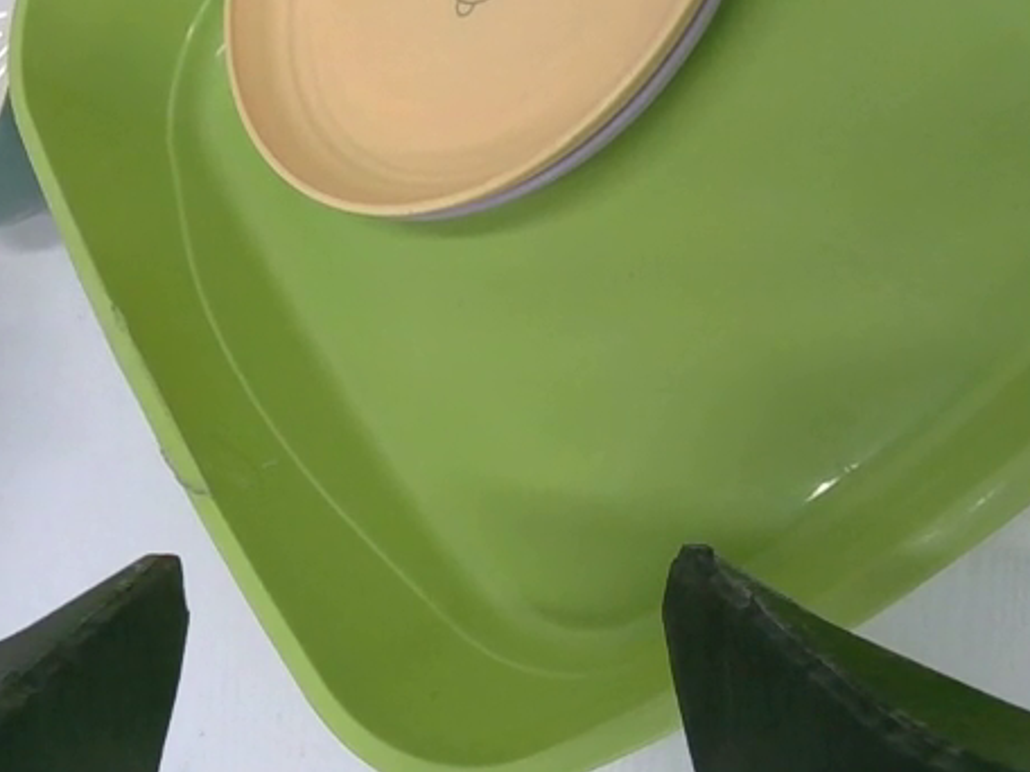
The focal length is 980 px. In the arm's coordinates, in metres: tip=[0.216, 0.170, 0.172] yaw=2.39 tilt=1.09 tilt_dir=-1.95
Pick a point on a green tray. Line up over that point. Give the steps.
Green tray: pixel (1006, 147)
Where the gripper would land: (749, 554)
Offset right in the image ≈ 0.069 m
Offset up in the image ≈ 0.103 m
Image right, in the arm's axes = (cos(yaw), sin(yaw)) = (cos(2.39), sin(2.39)) = (-0.731, 0.683)
Image up, in the arm's axes = (-sin(yaw), cos(yaw)) = (-0.683, -0.731)
Move = offset right × image right + offset up × image up = 0.069 × (-0.731, 0.683) + 0.103 × (-0.683, -0.731) = (-0.121, -0.028) m
Target = tip + move = (0.216, 0.170) + (-0.121, -0.028) = (0.095, 0.142) m
Length of the move = √((-0.121)² + (-0.028)²) = 0.124 m
Lined up before moving (within 0.02 m)? 0.124 ≥ 0.02, so no
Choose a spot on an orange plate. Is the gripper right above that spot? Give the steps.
Orange plate: pixel (448, 30)
Where the gripper would land: (749, 554)
Offset right in the image ≈ -0.091 m
Offset up in the image ≈ 0.178 m
Image right, in the arm's axes = (cos(yaw), sin(yaw)) = (cos(2.39), sin(2.39)) = (-0.731, 0.683)
Image up, in the arm's axes = (-sin(yaw), cos(yaw)) = (-0.683, -0.731)
Move = offset right × image right + offset up × image up = -0.091 × (-0.731, 0.683) + 0.178 × (-0.683, -0.731) = (-0.055, -0.192) m
Target = tip + move = (0.216, 0.170) + (-0.055, -0.192) = (0.161, -0.022) m
Length of the move = √((-0.055)² + (-0.192)²) = 0.200 m
Lined up (within 0.02 m)? 0.200 ≥ 0.02, so no
